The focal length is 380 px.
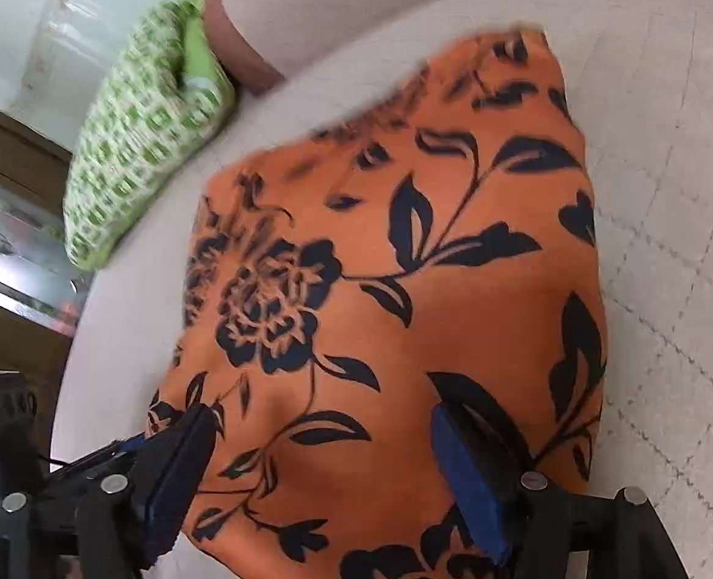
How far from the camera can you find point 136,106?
44.2 cm

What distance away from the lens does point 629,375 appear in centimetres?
11.4

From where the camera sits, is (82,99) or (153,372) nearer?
(153,372)

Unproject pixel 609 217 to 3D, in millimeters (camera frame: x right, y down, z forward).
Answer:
(119, -34, 145)

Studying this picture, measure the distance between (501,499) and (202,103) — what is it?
0.557 meters

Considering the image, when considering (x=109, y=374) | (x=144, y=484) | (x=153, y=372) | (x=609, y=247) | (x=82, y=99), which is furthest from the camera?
(x=82, y=99)

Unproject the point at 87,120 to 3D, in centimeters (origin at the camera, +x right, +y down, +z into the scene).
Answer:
(-48.6, -32.3, 51.4)

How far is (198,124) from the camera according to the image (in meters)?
0.461

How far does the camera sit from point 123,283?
1.747 ft

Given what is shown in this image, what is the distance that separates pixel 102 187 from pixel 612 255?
67.2cm

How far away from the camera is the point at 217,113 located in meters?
0.467

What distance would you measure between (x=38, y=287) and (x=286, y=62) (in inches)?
44.41

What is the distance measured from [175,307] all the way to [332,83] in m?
0.315

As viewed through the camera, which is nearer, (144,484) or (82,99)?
(144,484)

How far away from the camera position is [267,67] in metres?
0.483

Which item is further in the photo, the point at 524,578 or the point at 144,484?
the point at 144,484

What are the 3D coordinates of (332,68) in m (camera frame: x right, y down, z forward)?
(-0.025, -0.289, 0.431)

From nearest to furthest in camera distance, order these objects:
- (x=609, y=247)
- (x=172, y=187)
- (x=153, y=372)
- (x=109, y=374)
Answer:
(x=609, y=247), (x=153, y=372), (x=109, y=374), (x=172, y=187)

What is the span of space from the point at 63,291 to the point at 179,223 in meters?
0.942

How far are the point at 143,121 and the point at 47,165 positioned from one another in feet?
3.014

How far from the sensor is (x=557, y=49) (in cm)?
20.6

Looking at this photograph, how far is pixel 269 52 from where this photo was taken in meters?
0.461

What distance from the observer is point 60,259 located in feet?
3.290
